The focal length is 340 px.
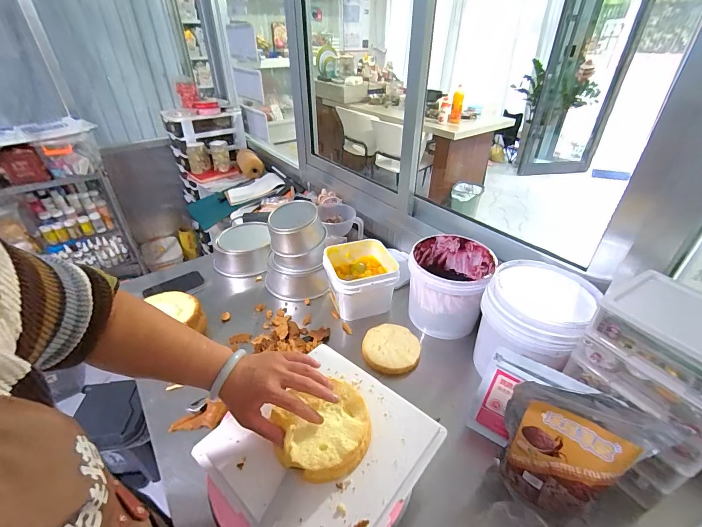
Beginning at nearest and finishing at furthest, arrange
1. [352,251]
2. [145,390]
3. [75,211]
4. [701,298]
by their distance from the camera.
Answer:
[701,298], [145,390], [352,251], [75,211]

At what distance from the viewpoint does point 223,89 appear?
1.821 metres

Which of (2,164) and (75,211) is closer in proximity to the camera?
(2,164)

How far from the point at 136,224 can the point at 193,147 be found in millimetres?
729

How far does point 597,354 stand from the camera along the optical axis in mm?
534

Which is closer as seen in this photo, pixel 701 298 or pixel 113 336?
pixel 113 336

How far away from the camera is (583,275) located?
0.711 metres

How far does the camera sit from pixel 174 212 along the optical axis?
6.599ft

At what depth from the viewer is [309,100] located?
1353mm

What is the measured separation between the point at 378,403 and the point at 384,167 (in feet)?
7.957

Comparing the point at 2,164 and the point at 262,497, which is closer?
the point at 262,497

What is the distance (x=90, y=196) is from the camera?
5.413 ft

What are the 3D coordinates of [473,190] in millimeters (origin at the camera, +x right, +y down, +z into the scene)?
(931, -554, 2591)

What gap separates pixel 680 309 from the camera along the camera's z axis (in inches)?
19.52

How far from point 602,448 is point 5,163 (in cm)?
196.6

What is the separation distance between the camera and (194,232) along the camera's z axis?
6.320ft

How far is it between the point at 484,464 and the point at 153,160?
2.112 m

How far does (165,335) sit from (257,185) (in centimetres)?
118.4

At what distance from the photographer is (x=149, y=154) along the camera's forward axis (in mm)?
1927

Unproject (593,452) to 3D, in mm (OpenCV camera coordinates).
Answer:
(316, 247, 445)

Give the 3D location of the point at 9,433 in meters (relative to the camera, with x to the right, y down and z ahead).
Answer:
(-0.212, 0.106, 0.212)

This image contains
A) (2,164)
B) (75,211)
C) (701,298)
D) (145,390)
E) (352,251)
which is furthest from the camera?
(75,211)

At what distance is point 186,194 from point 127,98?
1.052 metres
